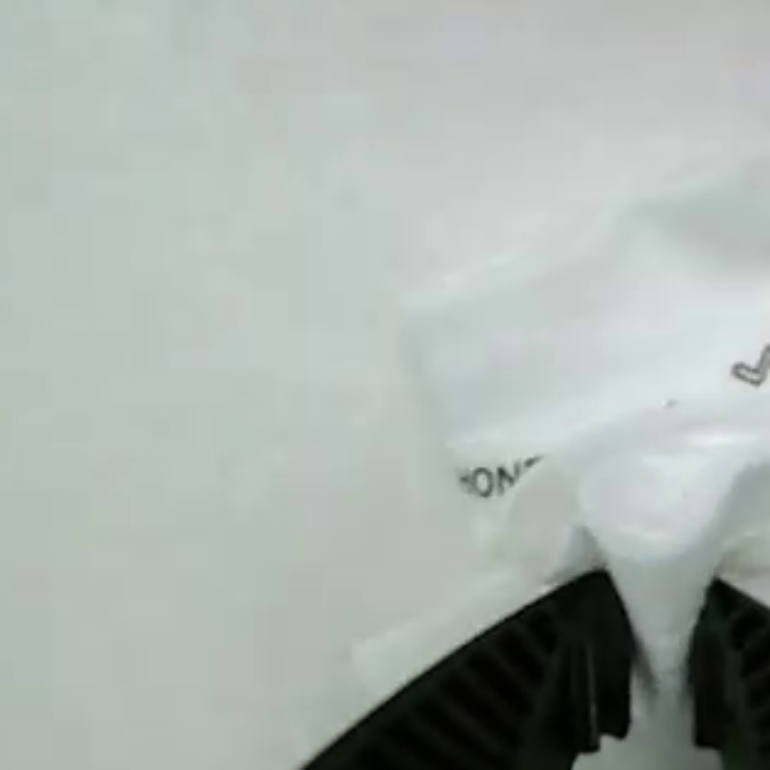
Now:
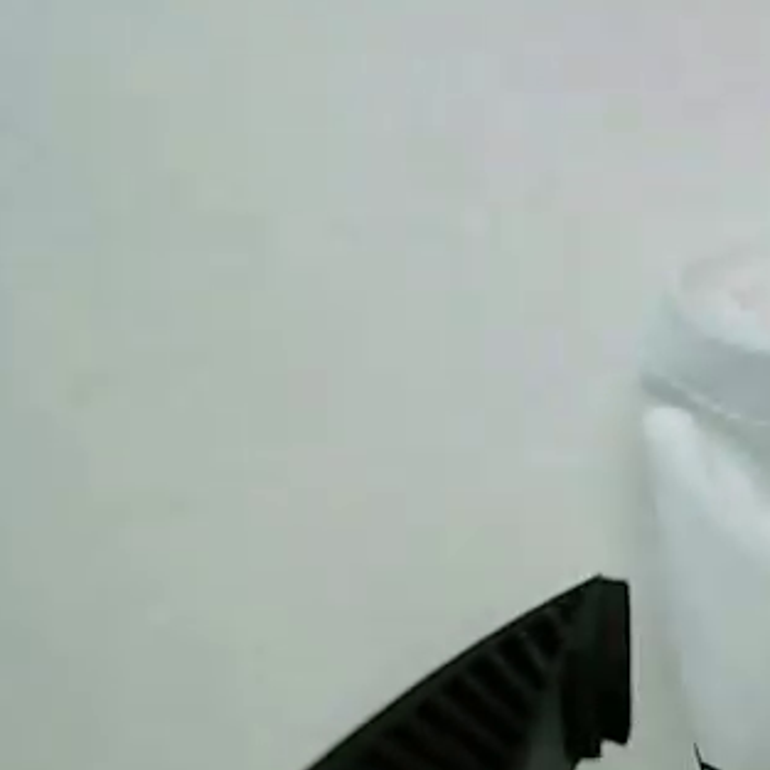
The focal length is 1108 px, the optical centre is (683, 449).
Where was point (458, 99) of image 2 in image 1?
out of view
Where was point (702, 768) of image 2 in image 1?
out of view
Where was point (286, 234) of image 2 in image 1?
out of view
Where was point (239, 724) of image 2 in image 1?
out of view
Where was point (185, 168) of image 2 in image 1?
out of view
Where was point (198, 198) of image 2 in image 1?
out of view
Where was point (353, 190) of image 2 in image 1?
out of view
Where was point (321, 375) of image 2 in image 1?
out of view
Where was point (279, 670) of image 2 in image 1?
out of view
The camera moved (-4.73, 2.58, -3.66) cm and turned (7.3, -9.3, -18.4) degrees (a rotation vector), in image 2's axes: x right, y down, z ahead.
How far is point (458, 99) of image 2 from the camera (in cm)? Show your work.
Same point in image 1: out of view, so can't triangulate
Estimated depth ~ 23.1 cm
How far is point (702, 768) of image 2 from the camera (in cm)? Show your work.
Same point in image 1: out of view, so can't triangulate
Estimated depth ~ 23.0 cm
